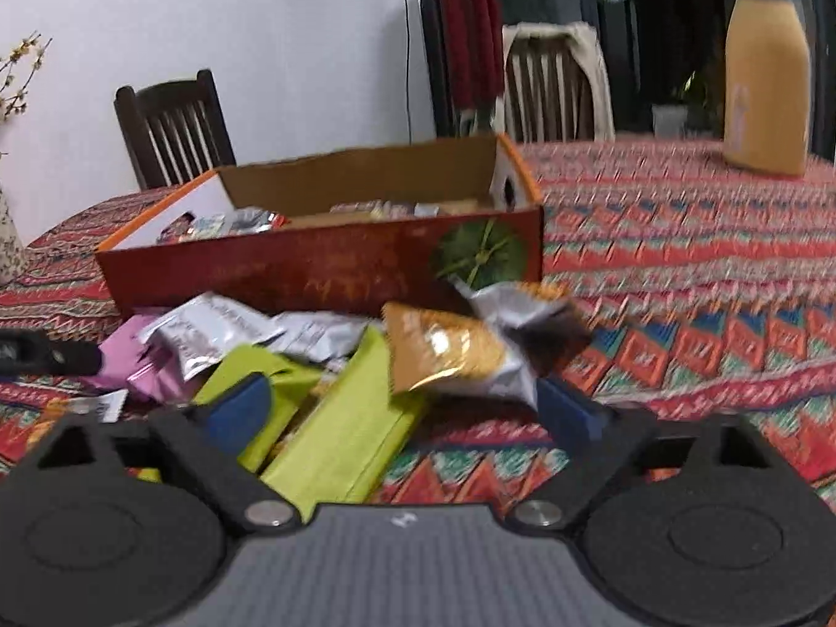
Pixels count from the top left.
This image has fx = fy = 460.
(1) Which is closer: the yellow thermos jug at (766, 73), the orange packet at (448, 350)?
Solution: The orange packet
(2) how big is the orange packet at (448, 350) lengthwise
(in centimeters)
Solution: 6.5 cm
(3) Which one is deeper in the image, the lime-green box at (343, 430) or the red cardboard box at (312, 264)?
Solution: The red cardboard box
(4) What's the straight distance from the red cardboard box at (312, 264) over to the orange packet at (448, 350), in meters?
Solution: 0.119 m
